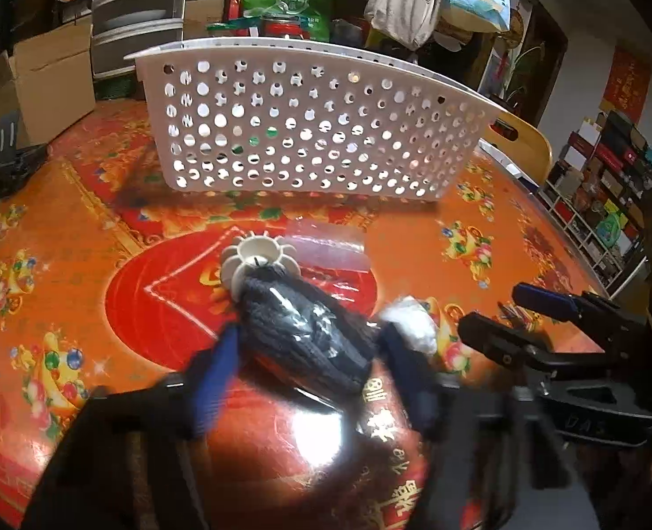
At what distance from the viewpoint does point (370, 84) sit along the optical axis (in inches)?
6.54

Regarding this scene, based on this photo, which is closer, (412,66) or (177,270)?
(177,270)

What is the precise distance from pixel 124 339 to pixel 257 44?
38.9 centimetres

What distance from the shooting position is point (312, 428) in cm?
13.3

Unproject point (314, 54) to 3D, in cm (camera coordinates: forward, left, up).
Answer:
(14.1, 0.5, 13.8)

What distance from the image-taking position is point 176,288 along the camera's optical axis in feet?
0.56

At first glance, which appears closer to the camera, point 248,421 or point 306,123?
point 248,421

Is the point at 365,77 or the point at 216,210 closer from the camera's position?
the point at 365,77

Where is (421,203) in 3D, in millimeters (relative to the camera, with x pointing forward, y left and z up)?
(300, -112, 71)

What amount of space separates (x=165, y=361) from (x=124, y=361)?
0.098ft

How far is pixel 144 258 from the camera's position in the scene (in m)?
0.18

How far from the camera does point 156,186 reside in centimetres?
23.8

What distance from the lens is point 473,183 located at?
38.4 cm

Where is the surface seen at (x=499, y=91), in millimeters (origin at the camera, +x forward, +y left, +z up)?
(1621, -1514, 1446)

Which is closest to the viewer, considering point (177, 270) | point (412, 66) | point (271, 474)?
point (271, 474)

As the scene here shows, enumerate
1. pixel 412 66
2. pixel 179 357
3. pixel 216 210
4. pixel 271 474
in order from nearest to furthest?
1. pixel 271 474
2. pixel 179 357
3. pixel 216 210
4. pixel 412 66

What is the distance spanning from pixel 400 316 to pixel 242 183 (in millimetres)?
172

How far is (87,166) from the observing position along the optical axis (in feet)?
0.80

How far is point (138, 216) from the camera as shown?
20.7cm

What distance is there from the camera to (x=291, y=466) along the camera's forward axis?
0.12m

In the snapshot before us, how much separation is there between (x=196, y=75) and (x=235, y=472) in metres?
0.24

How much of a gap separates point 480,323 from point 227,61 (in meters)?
0.24

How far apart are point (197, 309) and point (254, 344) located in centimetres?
7.7
